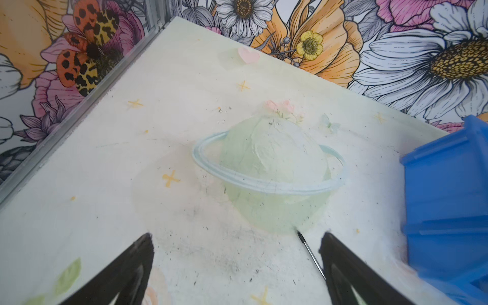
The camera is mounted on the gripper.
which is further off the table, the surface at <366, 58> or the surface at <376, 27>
Of the surface at <366, 58> and the surface at <376, 27>, the surface at <376, 27> is higher.

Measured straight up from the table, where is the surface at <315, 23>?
Measured up from the table, the surface at <315, 23> is at 83 millimetres.

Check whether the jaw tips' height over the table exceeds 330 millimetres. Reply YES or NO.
NO

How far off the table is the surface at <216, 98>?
Measured up from the table, the surface at <216, 98> is at 0 millimetres.

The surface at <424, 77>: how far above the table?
The surface at <424, 77> is 74 millimetres above the table.

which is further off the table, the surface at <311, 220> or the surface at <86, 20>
Of the surface at <311, 220> and the surface at <86, 20>, the surface at <86, 20> is higher.

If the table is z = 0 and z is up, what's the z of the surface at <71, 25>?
Measured up from the table, the surface at <71, 25> is at 58 millimetres.

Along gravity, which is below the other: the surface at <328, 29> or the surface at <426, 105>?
Of the surface at <328, 29> and the surface at <426, 105>, the surface at <426, 105> is lower.

